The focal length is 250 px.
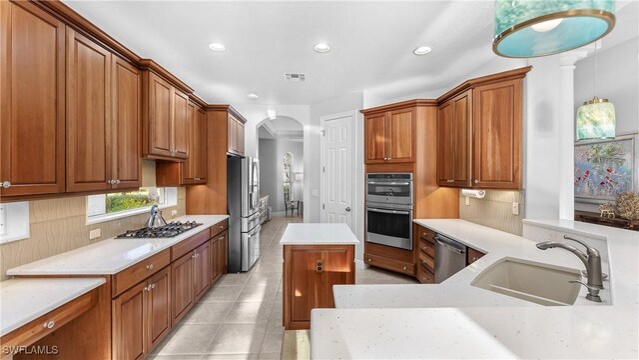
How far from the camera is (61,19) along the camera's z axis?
1.60m

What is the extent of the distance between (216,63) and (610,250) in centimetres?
382

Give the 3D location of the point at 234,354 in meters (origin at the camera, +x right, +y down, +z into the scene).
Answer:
(-0.72, 1.46, 2.13)

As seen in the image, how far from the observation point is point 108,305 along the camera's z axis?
5.38ft

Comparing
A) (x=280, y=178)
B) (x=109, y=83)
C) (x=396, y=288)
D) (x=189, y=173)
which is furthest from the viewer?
(x=280, y=178)

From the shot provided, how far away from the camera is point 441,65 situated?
10.3ft

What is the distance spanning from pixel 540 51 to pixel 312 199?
3.96 m

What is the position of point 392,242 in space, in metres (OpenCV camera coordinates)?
(1.06, 0.90, 3.66)

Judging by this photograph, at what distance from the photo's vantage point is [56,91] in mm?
1563

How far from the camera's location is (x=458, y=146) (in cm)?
302

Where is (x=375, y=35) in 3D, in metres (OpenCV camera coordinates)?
(0.55, -1.41, 2.48)

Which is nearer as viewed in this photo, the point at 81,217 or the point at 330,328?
the point at 330,328

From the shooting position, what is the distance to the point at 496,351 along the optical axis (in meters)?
0.70

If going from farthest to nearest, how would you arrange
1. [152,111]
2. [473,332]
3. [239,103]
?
[239,103] > [152,111] > [473,332]

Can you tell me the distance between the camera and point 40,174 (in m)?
1.47

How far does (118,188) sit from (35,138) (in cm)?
74

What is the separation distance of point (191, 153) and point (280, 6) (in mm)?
2203

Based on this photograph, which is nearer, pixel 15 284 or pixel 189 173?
pixel 15 284

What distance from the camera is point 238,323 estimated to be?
2.57 meters

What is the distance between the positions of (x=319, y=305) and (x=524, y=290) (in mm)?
1605

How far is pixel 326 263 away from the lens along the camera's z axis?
234 centimetres

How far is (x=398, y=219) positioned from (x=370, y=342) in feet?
9.86

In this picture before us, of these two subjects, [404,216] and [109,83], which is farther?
[404,216]
